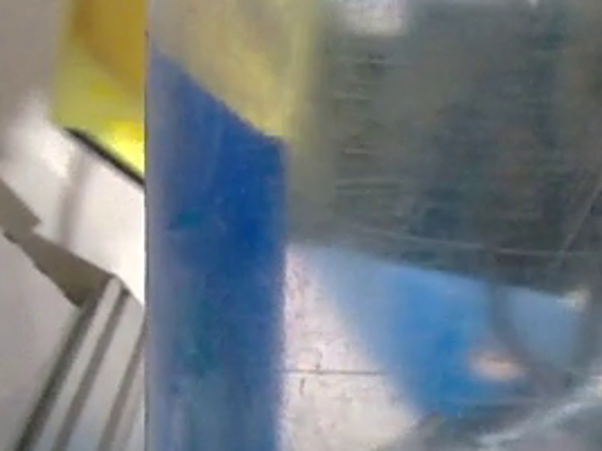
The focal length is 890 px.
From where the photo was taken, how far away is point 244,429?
67 millimetres

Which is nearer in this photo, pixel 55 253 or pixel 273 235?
pixel 273 235

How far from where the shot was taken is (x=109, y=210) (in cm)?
68.8

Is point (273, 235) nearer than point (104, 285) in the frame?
Yes

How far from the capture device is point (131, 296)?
71.6 cm

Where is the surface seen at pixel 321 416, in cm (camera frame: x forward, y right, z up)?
(6.7, 0.2, -1.4)

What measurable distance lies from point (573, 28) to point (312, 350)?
33 millimetres

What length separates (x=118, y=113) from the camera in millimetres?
120

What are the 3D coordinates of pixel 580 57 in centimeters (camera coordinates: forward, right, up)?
(7.1, 2.2, 1.3)

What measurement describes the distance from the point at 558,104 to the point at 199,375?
35 mm

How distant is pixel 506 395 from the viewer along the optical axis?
0.215 ft

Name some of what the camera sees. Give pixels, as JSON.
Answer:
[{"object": "clear plastic bottle", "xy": [445, 366]}]

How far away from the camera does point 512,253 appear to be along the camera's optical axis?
0.223 feet

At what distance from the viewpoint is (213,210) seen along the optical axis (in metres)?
0.07

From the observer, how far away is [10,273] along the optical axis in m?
0.60

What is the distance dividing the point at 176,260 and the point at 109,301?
62.5 cm
